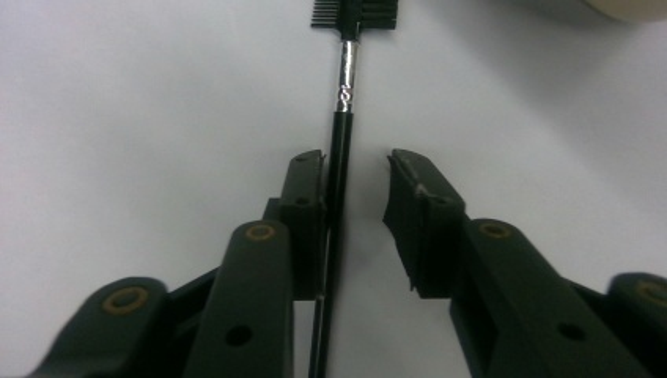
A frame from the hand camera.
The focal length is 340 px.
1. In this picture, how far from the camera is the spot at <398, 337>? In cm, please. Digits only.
11.3
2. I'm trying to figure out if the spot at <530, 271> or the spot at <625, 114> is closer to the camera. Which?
spot at <530, 271>
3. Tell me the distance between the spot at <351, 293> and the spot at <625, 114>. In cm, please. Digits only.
10.0
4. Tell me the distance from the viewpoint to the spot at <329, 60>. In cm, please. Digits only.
10.4
